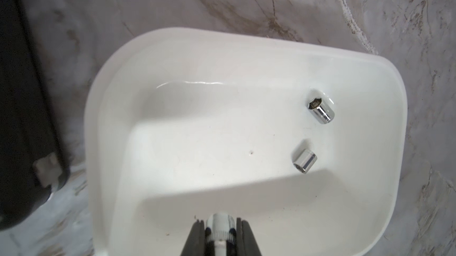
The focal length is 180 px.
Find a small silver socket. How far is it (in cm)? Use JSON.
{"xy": [306, 160], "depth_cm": 19.2}
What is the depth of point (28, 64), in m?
0.109
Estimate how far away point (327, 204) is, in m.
0.210
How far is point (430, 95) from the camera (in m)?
0.282
